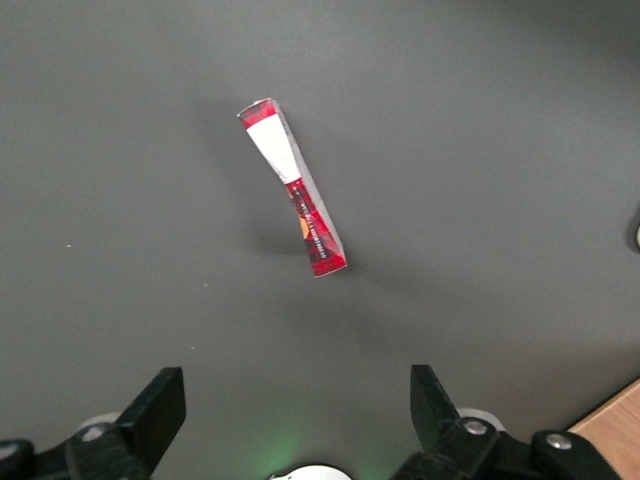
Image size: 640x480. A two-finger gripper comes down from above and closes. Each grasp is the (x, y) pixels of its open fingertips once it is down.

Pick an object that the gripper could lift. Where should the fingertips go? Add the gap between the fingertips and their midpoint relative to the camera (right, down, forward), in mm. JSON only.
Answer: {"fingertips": [[283, 196], [315, 181]], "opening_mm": 42, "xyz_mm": [-28, -68, 466]}

